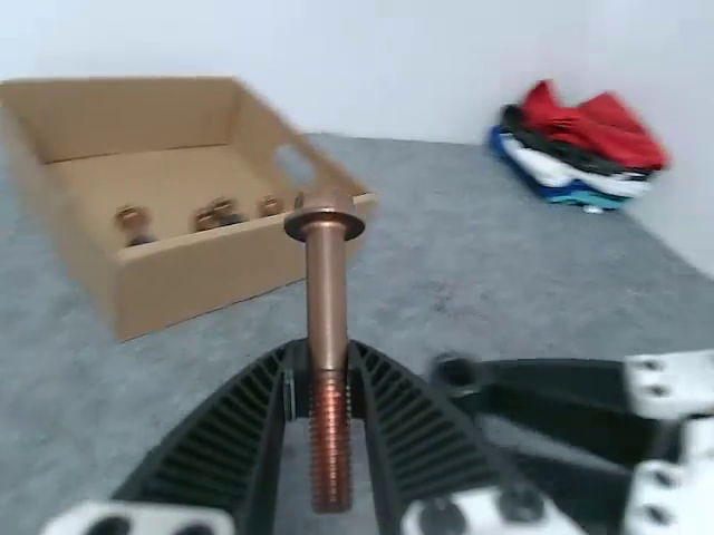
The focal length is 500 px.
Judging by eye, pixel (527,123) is 65.6 cm from the camera.
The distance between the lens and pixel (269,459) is 9.1 cm.
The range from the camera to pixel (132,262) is 25.4 cm.
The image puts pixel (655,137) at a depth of 65.1 cm.
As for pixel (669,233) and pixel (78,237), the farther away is pixel (669,233).
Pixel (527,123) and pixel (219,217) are 45.4 cm apart.
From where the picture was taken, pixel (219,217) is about 37.7 cm away.
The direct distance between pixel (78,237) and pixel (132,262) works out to 4.4 cm.
